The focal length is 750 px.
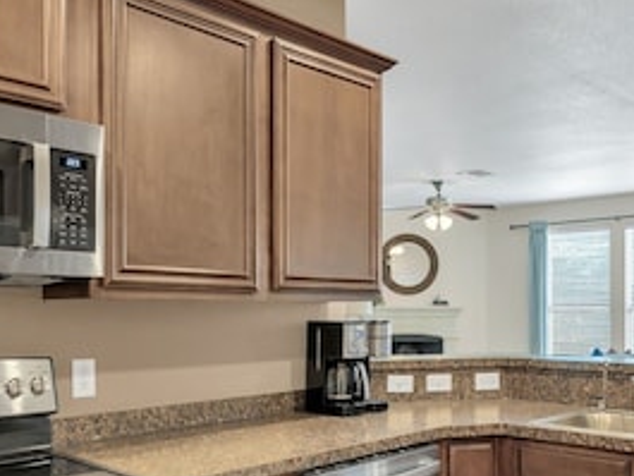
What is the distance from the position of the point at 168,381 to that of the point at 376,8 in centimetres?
193

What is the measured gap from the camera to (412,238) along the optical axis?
987 centimetres

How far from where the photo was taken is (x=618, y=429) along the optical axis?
289 cm

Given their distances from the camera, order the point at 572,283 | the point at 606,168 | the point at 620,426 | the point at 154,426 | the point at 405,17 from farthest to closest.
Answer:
the point at 572,283 → the point at 606,168 → the point at 405,17 → the point at 620,426 → the point at 154,426

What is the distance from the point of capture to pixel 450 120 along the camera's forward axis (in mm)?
5448

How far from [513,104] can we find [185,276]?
10.9 ft

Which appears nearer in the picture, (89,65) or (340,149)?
(89,65)

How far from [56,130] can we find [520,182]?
6.64 meters

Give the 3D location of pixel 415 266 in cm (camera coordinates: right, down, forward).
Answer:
(133, 40, 991)

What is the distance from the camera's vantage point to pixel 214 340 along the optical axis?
2674mm

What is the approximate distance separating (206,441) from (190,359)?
1.16 feet

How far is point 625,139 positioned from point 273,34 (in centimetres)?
416

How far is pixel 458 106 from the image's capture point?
16.6 feet

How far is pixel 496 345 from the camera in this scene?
9889mm

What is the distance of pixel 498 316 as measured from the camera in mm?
9888

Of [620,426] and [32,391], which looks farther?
[620,426]

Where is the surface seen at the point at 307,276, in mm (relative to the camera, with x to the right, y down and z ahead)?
(-28, 140, 2624)

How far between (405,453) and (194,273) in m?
0.91

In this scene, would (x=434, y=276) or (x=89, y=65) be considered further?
(x=434, y=276)

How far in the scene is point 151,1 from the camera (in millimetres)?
2264

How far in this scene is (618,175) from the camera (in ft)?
24.4

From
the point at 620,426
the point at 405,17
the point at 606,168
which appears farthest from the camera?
the point at 606,168

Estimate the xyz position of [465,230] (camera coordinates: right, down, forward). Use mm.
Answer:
(2021, -77, 10046)
